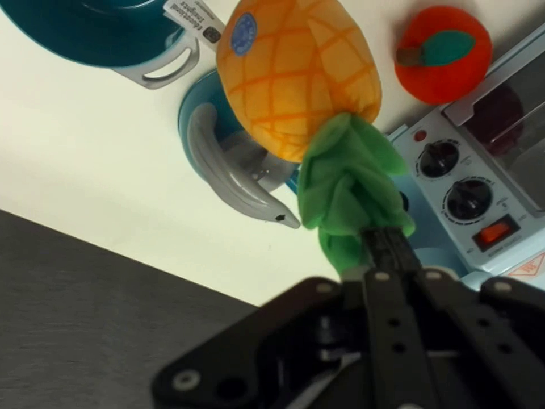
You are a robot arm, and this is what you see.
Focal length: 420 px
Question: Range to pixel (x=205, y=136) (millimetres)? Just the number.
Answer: 327

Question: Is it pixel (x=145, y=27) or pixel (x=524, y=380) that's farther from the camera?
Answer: pixel (x=145, y=27)

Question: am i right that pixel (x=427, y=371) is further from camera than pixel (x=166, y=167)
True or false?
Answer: false

